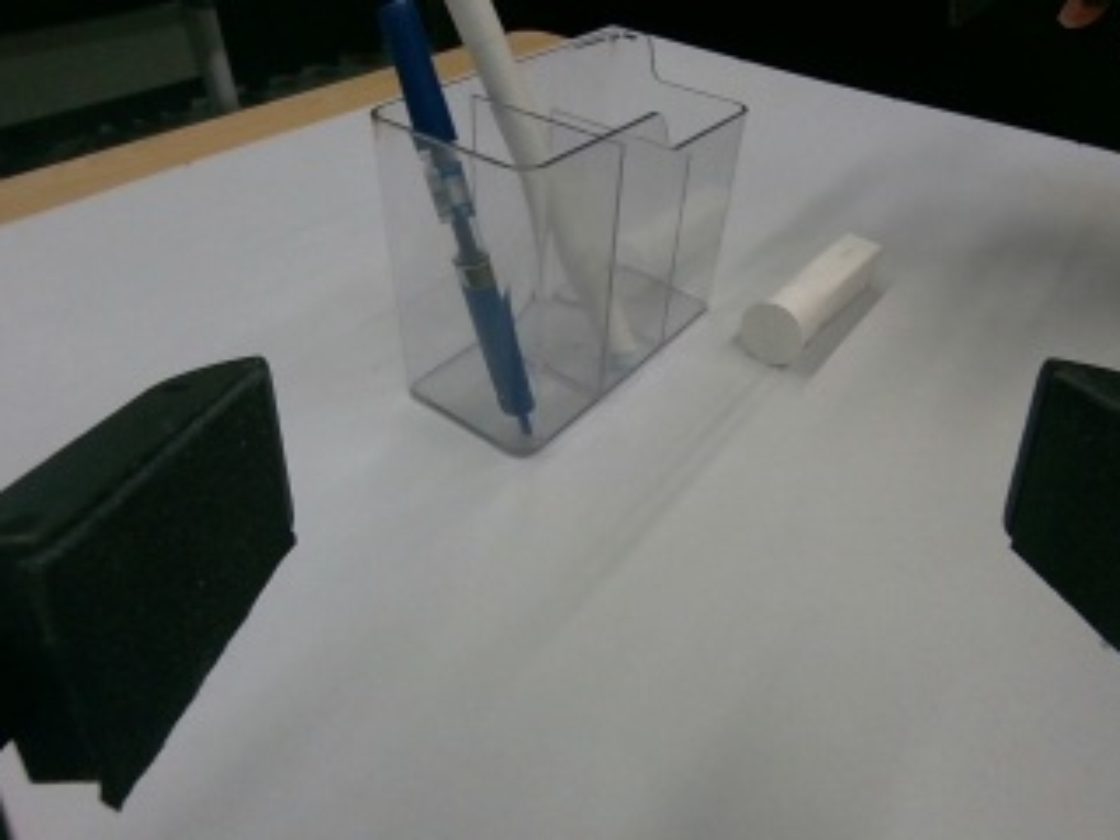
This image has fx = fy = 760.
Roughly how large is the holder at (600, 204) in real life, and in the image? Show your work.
Physical span ~ 12.4 cm
Edges: (549, 54), (596, 401)
Apparent span = sqrt((596 - 549)**2 + (401 - 54)**2) = 350 px
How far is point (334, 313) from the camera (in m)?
0.316
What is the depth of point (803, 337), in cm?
29.0
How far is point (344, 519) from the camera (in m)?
0.233
